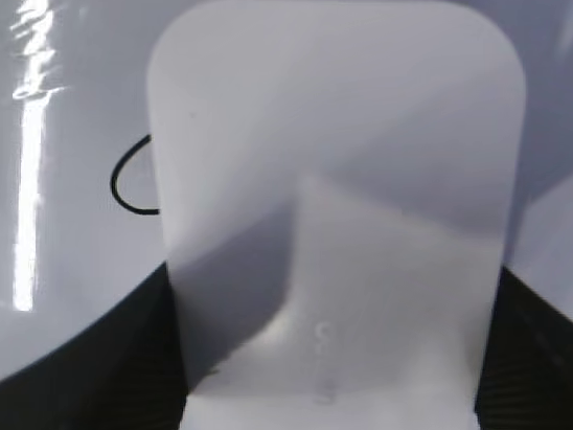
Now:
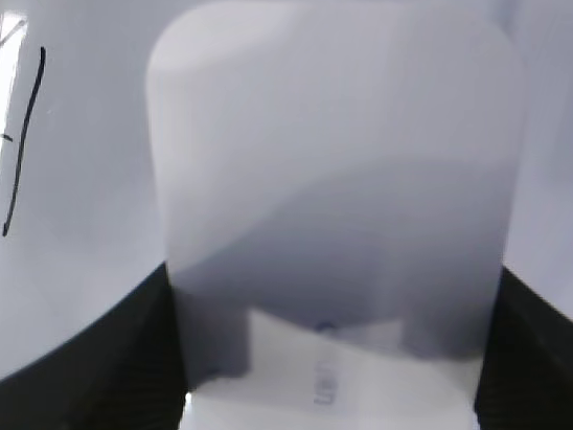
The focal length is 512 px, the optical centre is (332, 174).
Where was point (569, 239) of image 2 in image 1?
out of view
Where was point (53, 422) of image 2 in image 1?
on the gripper
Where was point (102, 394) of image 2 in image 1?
on the gripper
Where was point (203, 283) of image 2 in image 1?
moved
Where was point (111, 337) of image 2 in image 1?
on the gripper
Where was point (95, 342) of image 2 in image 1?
on the gripper
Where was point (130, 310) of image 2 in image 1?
on the gripper
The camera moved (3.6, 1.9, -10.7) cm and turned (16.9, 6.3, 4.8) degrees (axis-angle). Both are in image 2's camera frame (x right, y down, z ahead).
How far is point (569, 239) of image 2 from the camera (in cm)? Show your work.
Same point in image 1: out of view, so can't triangulate
Estimated depth ≈ 25.0 cm
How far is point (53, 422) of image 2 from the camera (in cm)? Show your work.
Same point in image 1: it moves with the camera, so can't triangulate
Estimated depth ≈ 6.1 cm
